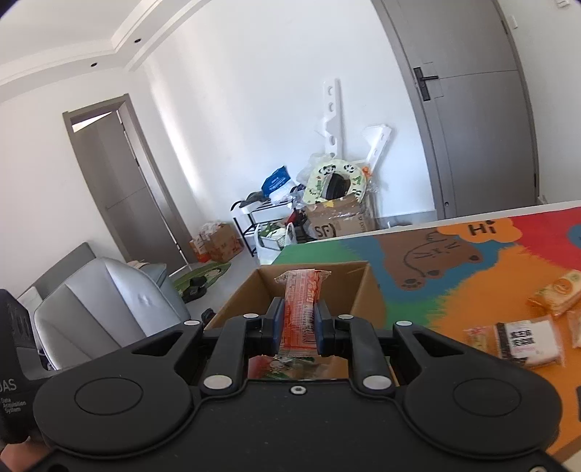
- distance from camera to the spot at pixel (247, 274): 2.23 m
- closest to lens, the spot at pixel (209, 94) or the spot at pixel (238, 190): the spot at pixel (209, 94)
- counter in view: yes
